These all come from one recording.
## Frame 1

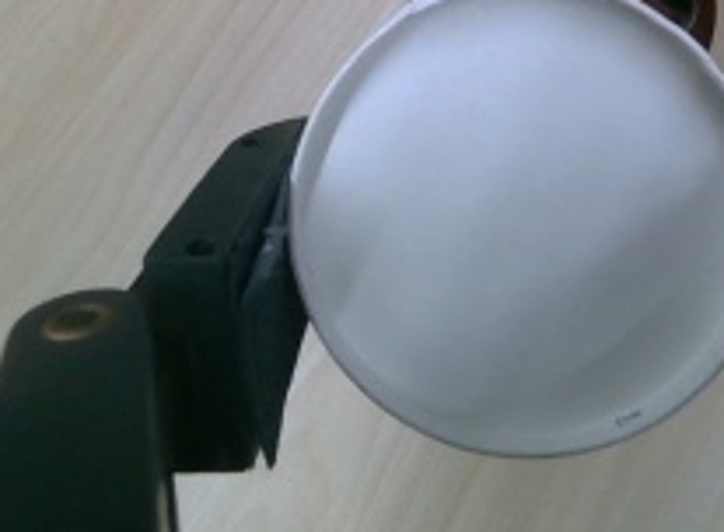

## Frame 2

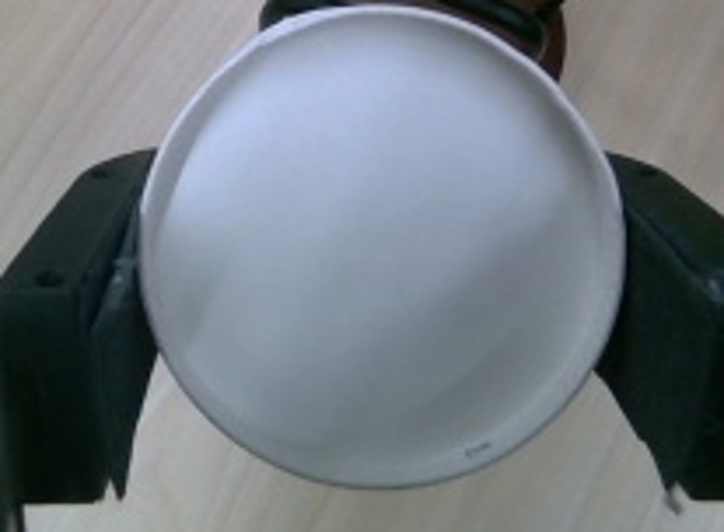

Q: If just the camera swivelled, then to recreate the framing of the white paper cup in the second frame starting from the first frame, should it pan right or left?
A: right
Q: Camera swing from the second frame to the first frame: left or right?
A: left
